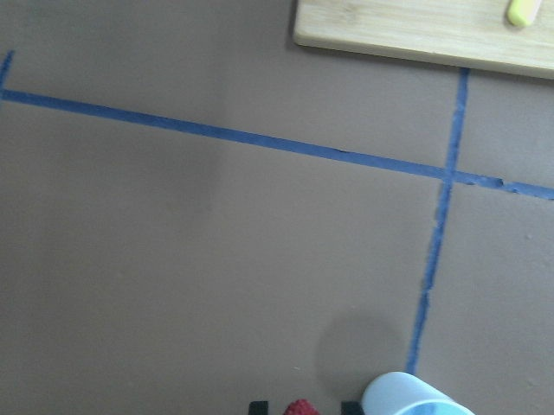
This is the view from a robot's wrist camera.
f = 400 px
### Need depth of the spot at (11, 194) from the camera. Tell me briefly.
Close to 34.5 cm.

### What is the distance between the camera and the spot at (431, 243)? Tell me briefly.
Looks like 35.3 cm.

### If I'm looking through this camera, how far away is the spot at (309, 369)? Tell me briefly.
34.6 cm.

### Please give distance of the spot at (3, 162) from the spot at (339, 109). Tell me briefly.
About 29.6 cm, straight-line.

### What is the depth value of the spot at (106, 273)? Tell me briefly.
Depth: 34.5 cm.

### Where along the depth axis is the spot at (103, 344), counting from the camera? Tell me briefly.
Around 34.2 cm.

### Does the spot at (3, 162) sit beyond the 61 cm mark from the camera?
nope

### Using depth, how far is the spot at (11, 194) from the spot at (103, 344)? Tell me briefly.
Around 15.1 cm.

